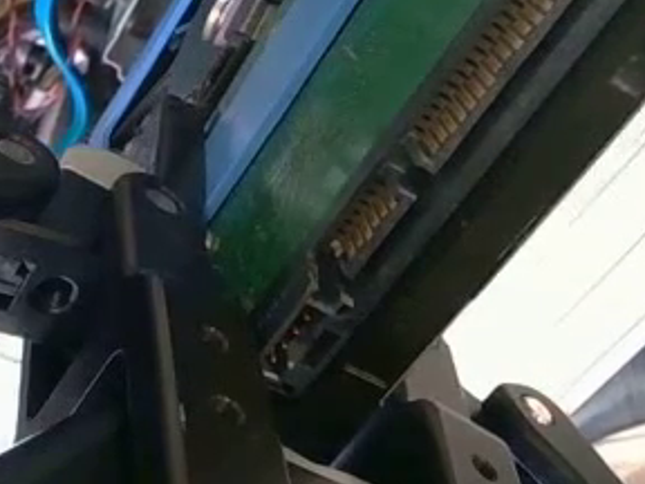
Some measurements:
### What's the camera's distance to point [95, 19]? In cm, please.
31

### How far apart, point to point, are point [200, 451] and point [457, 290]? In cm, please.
4

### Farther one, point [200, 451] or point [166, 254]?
point [166, 254]

